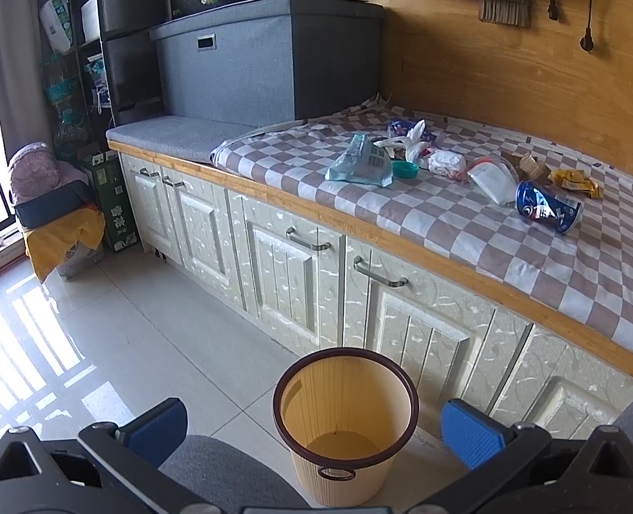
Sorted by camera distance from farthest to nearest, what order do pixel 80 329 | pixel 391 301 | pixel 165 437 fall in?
pixel 80 329, pixel 391 301, pixel 165 437

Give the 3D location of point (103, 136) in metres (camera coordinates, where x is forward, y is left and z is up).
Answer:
(1.496, 0.948, 0.578)

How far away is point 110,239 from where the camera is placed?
4.886ft

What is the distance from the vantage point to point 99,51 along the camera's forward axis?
1215 mm

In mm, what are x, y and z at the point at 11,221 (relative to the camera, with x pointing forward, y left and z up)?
(1570, 1604, 257)

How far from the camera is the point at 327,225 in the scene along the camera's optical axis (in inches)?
26.56

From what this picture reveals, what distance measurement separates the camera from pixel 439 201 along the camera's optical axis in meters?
0.575

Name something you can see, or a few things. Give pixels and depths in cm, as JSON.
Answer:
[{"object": "empty beige bin", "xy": [346, 431], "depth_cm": 79.2}, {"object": "teal packet", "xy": [359, 164], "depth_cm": 61.5}, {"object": "white pouch", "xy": [491, 180], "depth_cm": 59.6}, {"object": "crushed blue can", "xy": [548, 204], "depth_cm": 49.0}, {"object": "checked cloth", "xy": [574, 254], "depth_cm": 45.0}, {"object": "black box", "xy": [52, 208], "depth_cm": 122.3}]

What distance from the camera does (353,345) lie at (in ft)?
2.621

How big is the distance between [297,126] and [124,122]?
32.14 inches

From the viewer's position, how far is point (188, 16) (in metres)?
0.987

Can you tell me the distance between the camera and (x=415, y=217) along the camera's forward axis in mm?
530

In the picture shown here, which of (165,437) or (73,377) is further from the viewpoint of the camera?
(73,377)

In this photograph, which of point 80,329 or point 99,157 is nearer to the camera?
point 80,329

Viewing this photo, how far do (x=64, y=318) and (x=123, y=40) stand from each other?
1053 mm

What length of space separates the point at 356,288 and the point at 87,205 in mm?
1196

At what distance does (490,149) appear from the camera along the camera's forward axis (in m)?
0.844

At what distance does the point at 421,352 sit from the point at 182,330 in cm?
77.0
